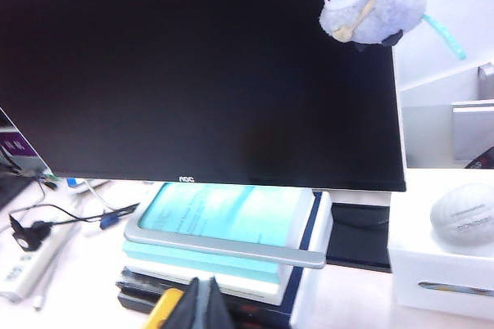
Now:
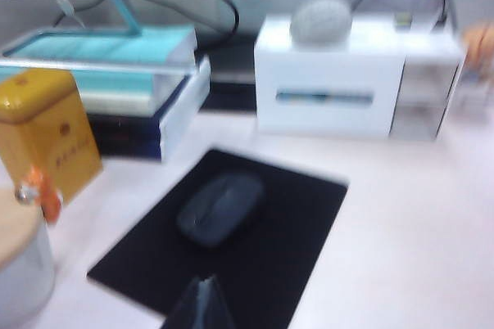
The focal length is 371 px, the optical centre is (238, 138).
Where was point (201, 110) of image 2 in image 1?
[327, 258]
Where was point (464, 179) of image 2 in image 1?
out of view
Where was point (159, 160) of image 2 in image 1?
out of view
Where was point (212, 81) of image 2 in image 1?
[333, 205]
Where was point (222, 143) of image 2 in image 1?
[359, 324]
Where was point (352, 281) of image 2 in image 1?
out of view
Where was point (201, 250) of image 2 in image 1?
out of view
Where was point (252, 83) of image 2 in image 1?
[380, 210]
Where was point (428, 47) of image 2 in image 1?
out of view
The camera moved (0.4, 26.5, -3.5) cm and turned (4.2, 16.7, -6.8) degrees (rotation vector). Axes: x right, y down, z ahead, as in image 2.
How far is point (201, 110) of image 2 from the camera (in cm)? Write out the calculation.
Same point in image 1: (327, 258)
Lens distortion: small
Without the rotation = (327, 258) rotated by (-4.2, -16.7, 6.8) degrees = (202, 289)
Shift in y = 289 - 110 = 179 px
Pixels from centre = 289 - 138 = 151 px
Depth = (focal length × move down - pixels from centre × move ahead) / shift = (371 × 26.5 - 151 × (-3.5)) / 179 = (9831.5 - (-528.5)) / 179 = 10360 / 179 = 57.9 cm
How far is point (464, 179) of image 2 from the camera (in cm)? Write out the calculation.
Same point in image 1: out of view, so can't triangulate
Estimated depth ≈ 41.4 cm
